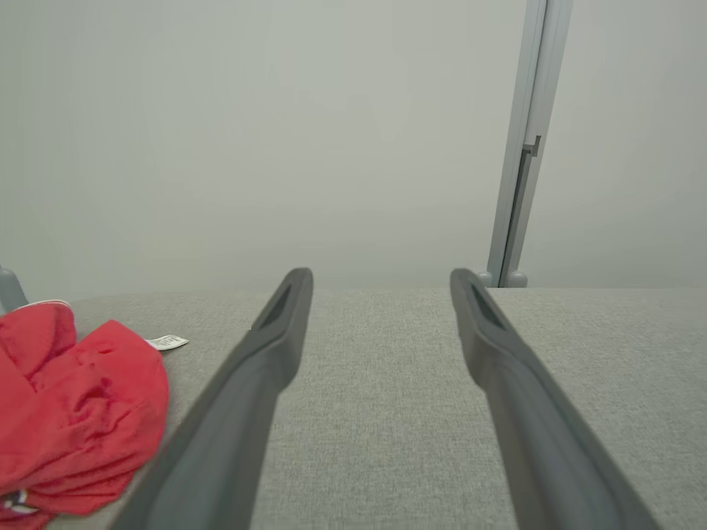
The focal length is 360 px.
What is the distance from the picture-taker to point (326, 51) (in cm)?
54.1

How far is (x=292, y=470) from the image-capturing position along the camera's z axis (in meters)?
0.212

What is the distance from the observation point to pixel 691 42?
1.579 feet

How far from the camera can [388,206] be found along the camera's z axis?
2.110 ft

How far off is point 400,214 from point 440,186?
8.6 cm

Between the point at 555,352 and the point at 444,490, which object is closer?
the point at 444,490

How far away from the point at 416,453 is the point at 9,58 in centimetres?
81.2

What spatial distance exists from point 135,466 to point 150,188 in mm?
562

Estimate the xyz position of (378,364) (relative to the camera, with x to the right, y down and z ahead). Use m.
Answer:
(0.020, 0.079, 0.287)

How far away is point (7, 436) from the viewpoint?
0.195 metres

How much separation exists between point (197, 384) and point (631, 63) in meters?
0.722

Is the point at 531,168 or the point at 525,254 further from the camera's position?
the point at 525,254

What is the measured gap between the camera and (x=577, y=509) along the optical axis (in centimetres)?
4.6

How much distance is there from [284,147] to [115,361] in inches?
17.35

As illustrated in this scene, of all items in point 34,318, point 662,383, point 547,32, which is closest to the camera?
point 662,383

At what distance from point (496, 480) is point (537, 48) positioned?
0.594 meters

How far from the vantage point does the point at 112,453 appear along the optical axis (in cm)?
20.3

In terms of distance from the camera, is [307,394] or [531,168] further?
[531,168]

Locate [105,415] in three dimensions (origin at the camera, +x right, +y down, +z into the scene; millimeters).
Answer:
(-138, 84, 214)

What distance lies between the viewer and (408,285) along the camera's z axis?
27.97 inches

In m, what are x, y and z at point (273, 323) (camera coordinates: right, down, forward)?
(-0.018, 0.013, 0.084)

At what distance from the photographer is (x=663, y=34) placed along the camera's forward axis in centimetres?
48.2

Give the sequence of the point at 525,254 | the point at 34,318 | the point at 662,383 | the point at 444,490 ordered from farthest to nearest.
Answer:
1. the point at 525,254
2. the point at 34,318
3. the point at 662,383
4. the point at 444,490
